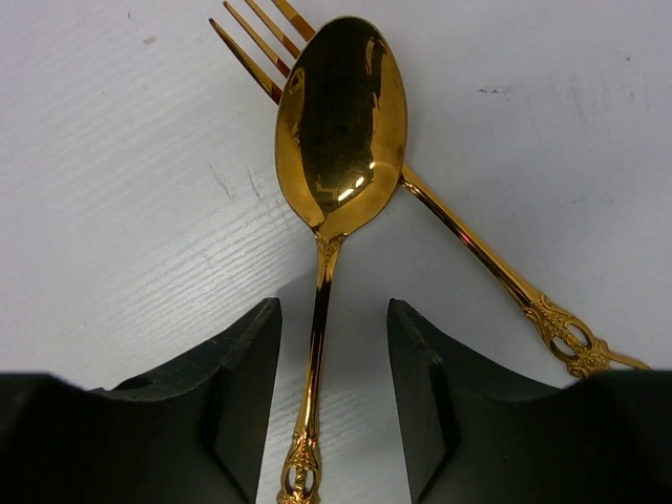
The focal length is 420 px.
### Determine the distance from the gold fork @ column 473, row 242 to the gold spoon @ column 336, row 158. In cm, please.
5.6cm

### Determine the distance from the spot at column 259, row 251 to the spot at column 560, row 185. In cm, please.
10.9cm

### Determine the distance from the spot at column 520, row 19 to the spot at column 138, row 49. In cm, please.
13.4cm

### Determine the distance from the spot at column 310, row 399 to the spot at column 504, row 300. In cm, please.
8.0cm

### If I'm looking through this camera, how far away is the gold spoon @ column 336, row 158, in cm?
12.9cm

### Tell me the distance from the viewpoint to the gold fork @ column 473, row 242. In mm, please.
144mm

